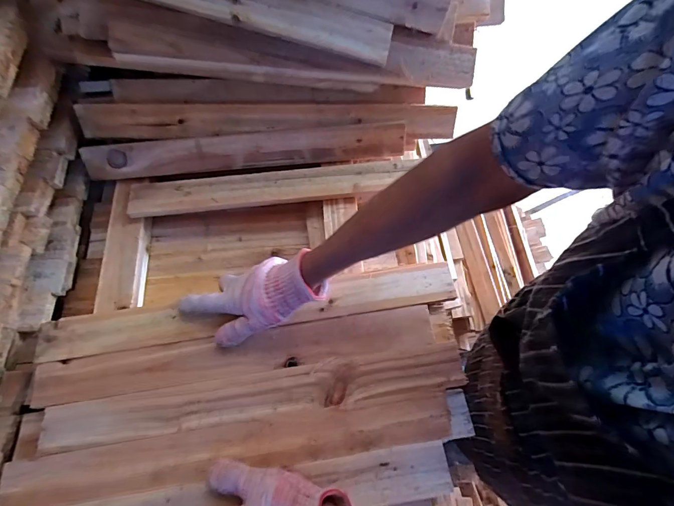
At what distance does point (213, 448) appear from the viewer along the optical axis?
417mm

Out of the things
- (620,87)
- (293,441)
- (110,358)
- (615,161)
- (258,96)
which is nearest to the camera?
(620,87)

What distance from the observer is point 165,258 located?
577mm

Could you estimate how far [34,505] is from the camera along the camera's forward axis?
40.0 centimetres

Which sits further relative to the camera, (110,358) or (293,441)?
(110,358)

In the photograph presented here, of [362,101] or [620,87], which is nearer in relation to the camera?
[620,87]

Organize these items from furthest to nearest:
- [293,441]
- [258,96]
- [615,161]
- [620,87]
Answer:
[258,96]
[293,441]
[615,161]
[620,87]

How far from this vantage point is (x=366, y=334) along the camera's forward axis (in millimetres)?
461

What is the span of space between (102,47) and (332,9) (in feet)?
1.050

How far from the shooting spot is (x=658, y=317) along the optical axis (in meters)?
0.207

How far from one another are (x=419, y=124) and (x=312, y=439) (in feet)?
1.562

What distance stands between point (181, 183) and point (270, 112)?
17.6cm

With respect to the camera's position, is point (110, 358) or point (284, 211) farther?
point (284, 211)

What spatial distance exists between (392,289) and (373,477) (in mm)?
214

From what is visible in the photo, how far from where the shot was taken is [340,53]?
0.500 metres

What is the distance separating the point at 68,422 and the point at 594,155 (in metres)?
0.579

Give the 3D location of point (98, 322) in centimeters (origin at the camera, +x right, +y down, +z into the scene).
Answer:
(-30.9, 9.0, 47.5)

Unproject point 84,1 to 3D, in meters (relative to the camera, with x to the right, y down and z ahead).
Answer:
(-0.349, -0.347, 0.508)

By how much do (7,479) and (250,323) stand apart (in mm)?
310

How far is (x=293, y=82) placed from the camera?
0.542 metres

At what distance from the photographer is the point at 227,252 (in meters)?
0.574

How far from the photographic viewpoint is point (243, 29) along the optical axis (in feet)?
1.600

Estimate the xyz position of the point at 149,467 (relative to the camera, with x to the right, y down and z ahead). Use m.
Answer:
(-0.209, 0.239, 0.409)
